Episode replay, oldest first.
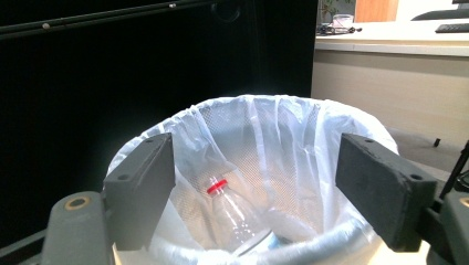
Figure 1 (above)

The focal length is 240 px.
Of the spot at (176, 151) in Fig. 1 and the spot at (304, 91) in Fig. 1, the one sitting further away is the spot at (304, 91) in Fig. 1.
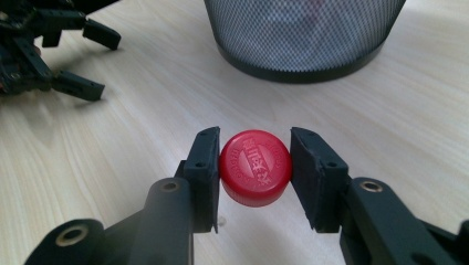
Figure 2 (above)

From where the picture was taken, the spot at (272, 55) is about 21.1 centimeters away.
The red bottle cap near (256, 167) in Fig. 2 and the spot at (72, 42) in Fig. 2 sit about 37.7 centimeters from each other.
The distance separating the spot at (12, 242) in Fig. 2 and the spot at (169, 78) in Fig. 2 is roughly 18.9 centimeters.
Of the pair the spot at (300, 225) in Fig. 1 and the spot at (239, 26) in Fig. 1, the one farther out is the spot at (239, 26) in Fig. 1.
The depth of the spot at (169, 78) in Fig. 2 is 26.4 centimeters.
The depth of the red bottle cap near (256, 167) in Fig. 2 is 9.1 centimeters.
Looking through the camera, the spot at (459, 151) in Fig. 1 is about 152.4 centimeters away.
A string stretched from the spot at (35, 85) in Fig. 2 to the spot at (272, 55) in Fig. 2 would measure 21.4 centimeters.
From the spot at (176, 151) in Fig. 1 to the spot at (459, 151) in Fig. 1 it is 195.1 centimeters.
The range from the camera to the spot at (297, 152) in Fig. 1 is 30.8 centimeters.
